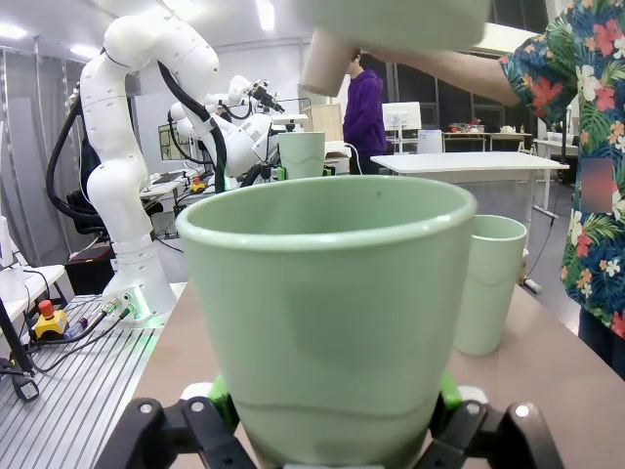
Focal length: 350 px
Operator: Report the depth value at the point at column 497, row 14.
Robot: 4.57 m
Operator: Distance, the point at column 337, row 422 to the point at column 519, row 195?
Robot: 2.72 m
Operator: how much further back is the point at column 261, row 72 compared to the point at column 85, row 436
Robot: 4.67 m
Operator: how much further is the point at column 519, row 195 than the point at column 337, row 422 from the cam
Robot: 2.20 m
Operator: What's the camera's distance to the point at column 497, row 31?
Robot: 4.82 m
